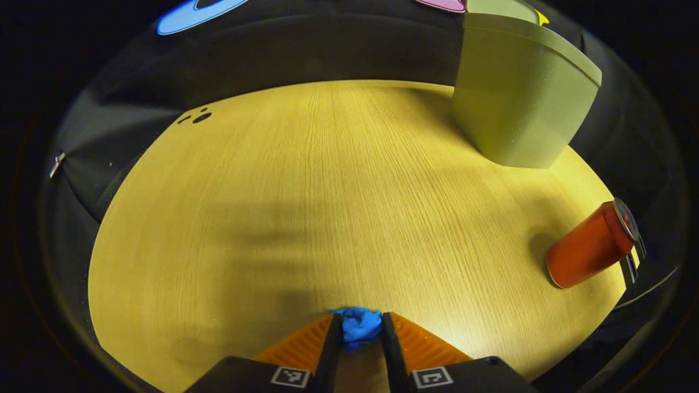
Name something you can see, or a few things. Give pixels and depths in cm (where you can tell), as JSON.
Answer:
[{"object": "metal clip", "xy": [56, 164]}, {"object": "wooden table", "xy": [303, 194], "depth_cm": 22.0}, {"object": "blue crumpled paper", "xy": [359, 325], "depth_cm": 11.5}, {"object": "pale green bin", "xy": [519, 100], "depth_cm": 18.0}, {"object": "orange-red pop can", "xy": [589, 245]}]

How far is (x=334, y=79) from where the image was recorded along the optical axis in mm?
488

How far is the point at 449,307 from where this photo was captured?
0.14 meters

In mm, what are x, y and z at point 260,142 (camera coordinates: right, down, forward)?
(-131, -93, 291)

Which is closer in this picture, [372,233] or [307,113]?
[372,233]

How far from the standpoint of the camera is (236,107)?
40.2 centimetres

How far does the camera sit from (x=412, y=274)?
0.526 feet

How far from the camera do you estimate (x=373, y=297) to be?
0.483 ft

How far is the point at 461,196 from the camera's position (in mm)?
222

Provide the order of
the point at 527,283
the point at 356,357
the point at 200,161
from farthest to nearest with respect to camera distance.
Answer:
the point at 200,161 → the point at 527,283 → the point at 356,357

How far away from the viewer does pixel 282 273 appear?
0.525 ft

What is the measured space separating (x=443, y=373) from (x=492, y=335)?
4.72 inches

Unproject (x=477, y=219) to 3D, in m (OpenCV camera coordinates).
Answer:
(0.137, 0.024, 0.200)

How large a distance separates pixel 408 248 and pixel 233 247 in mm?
160

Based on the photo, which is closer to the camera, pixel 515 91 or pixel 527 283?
pixel 527 283

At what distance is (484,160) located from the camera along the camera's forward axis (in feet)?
0.90

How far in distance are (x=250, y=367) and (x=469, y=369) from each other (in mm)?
91

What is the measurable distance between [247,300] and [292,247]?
0.07 meters
